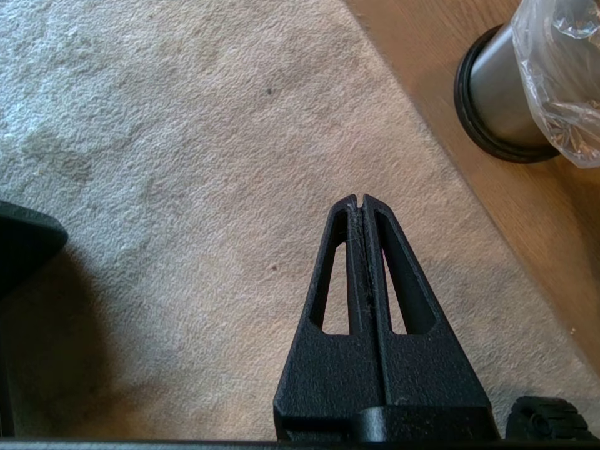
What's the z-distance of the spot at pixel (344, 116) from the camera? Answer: ~26 inches.
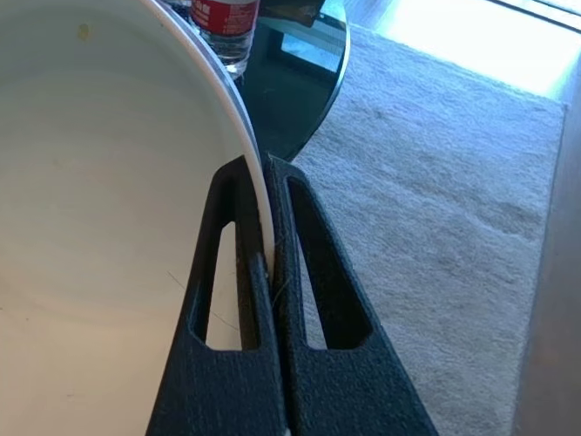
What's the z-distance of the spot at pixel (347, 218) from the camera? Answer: ~43 inches.
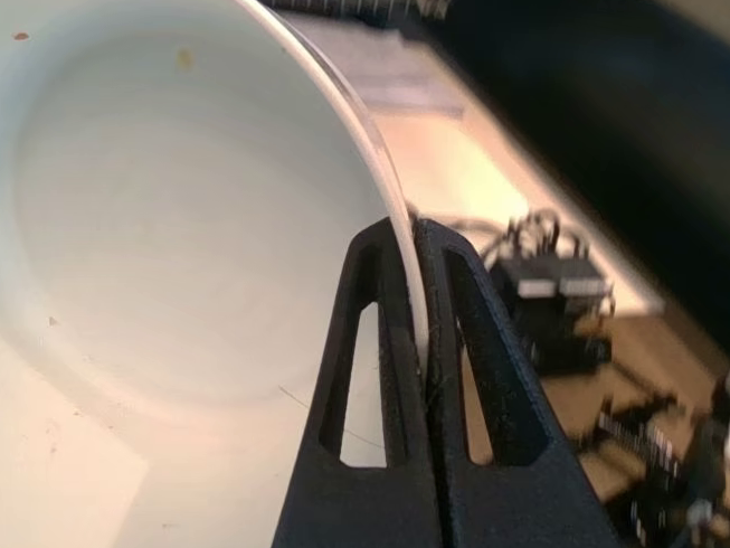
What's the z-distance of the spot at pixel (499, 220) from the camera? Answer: ~33 inches.
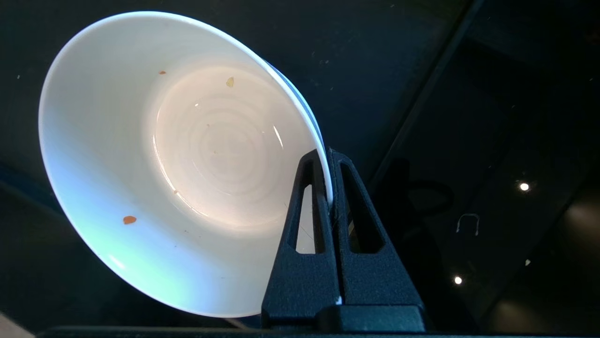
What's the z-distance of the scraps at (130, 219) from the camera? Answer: ~6 inches.
